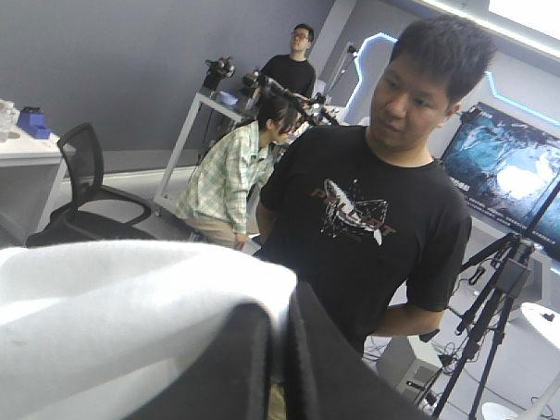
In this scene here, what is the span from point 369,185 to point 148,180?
2.897 meters

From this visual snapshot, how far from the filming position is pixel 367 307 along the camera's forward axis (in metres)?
1.028

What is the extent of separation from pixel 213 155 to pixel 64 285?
2.376 m

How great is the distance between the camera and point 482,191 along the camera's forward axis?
3541mm

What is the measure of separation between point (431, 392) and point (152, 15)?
9.250 feet

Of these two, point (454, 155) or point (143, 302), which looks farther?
point (454, 155)

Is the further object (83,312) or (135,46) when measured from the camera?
(135,46)

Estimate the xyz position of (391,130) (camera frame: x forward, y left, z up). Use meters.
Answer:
(0.849, -0.206, 0.147)

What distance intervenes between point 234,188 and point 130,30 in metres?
1.204

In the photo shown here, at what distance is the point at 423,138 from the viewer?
861mm

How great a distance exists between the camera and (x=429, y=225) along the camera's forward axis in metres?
0.925

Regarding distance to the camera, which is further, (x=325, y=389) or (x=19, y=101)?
(x=19, y=101)

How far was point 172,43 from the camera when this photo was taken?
3064 millimetres

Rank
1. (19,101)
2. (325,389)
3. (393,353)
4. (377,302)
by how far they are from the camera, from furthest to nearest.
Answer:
1. (393,353)
2. (19,101)
3. (377,302)
4. (325,389)

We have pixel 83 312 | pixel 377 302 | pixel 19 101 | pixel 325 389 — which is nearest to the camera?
pixel 325 389

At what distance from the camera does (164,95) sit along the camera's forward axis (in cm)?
332.1

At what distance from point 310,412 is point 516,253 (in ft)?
6.729

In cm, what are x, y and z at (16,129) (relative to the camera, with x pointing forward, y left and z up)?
(205.3, 119.0, 36.2)

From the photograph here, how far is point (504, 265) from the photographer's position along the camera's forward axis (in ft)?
5.963

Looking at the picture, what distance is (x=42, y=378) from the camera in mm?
93

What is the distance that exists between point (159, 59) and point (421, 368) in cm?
255.1

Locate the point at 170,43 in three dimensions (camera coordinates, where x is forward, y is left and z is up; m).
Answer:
(3.052, 0.737, 1.123)

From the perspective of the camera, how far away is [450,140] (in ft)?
11.788
